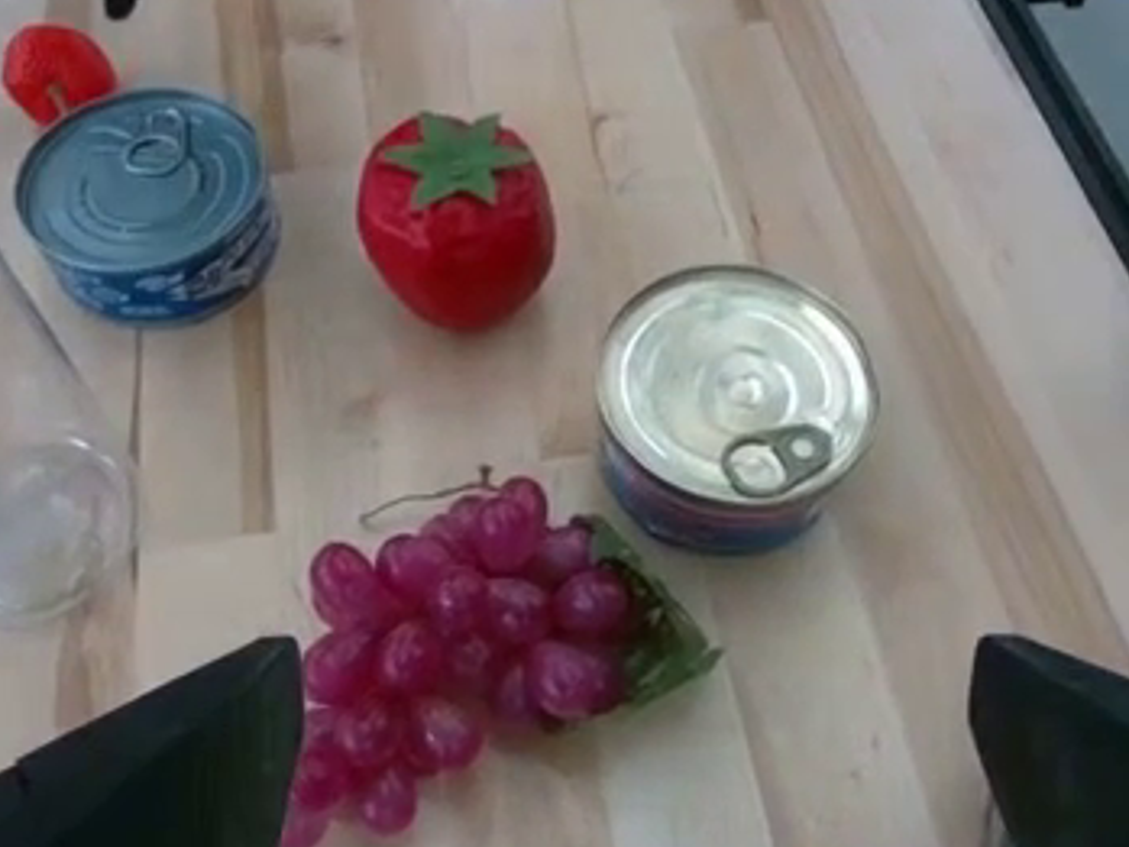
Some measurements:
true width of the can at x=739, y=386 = 82 mm
